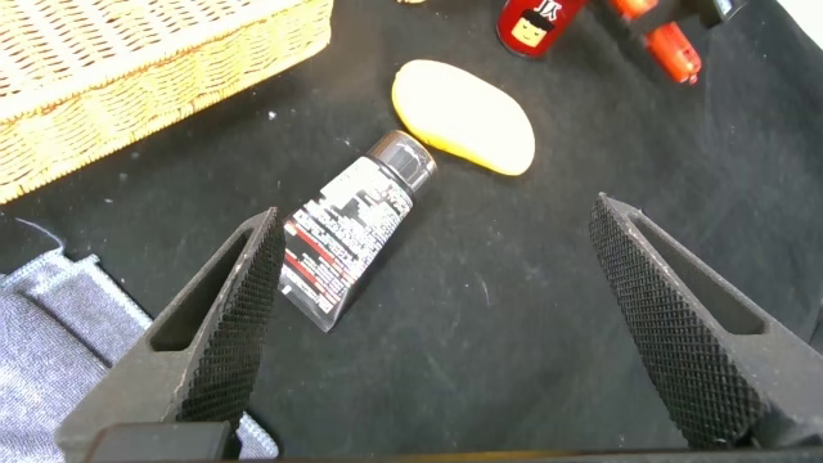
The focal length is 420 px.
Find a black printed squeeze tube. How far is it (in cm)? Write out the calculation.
Position in the image: (349, 238)
Opposite edges: (291, 301), (403, 132)
Apparent span = √((403 − 291)² + (301 − 132)²) = 203 px
Real span ≈ 13.1 cm
Distance = focal length × real span / apparent span = 420 × 13.1 / 203 = 27.1 cm
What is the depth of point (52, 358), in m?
0.200
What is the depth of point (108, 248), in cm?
24.2
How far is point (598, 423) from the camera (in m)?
0.292
